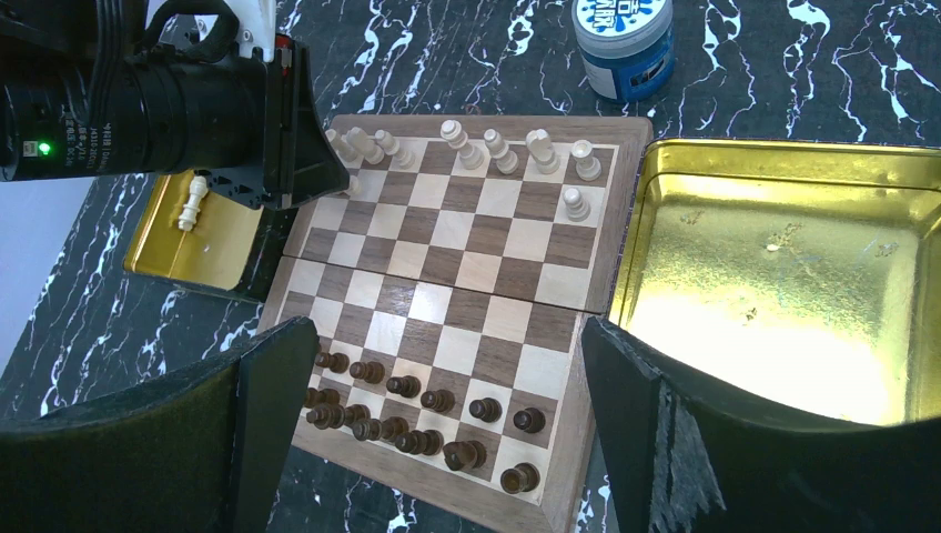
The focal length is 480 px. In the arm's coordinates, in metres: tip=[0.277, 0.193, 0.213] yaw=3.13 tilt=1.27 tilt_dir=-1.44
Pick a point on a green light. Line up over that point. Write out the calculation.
Green light: at (44, 147)
Where the gripper would land: (570, 389)
Offset right in the image: about -0.155 m
Offset up in the image: about 0.079 m
Image right, in the arm's axes = (cos(yaw), sin(yaw)) = (cos(3.13), sin(3.13)) = (-1.000, 0.012)
Image up, in the arm's axes = (-sin(yaw), cos(yaw)) = (-0.012, -1.000)
Move = offset right * image right + offset up * image up = -0.155 * (-1.000, 0.012) + 0.079 * (-0.012, -1.000) = (0.154, -0.081) m
Target = tip + move = (0.277, 0.193) + (0.154, -0.081) = (0.431, 0.112) m
Distance to move = sqrt(0.154^2 + (-0.081)^2) = 0.174 m
Lined up to begin with (within 0.02 m)? 0.174 >= 0.02, so no
